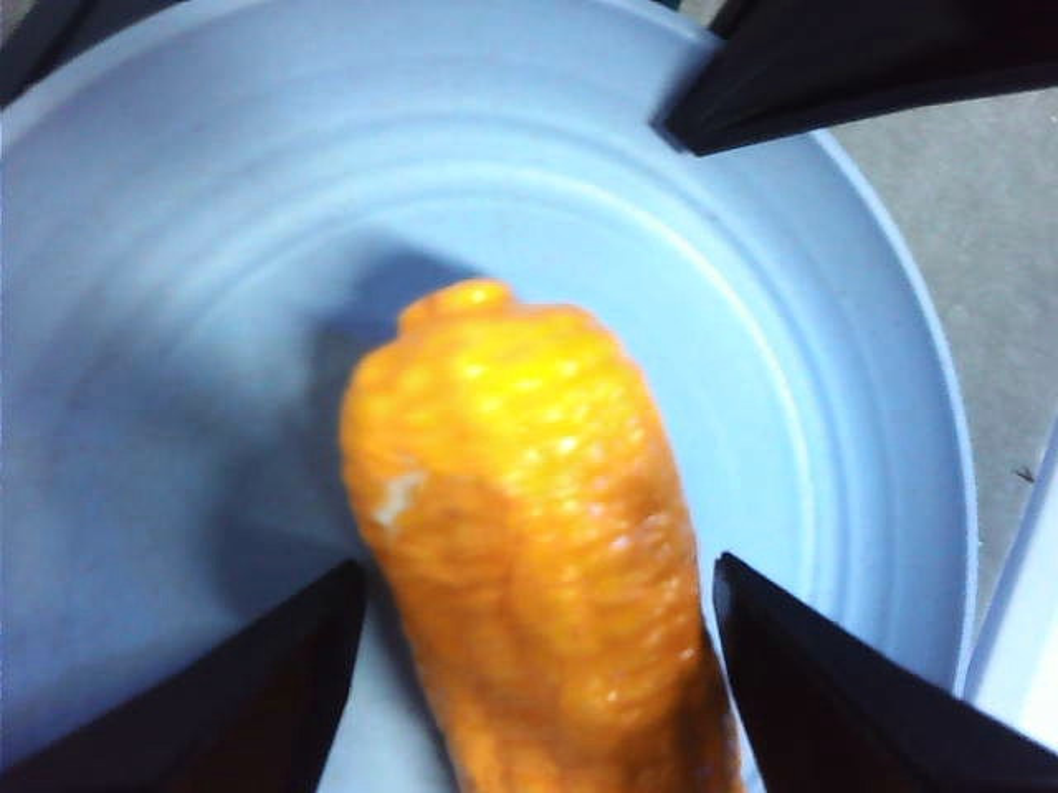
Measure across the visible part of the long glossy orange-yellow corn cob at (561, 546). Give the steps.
Physical size ≈ 4.5 cm
Edges: (396, 595), (686, 510)
Apparent size = √((686 − 396)² + (595 − 510)²) = 302 px
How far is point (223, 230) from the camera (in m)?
0.124
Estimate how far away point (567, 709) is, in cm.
10.3
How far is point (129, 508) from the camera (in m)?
0.120
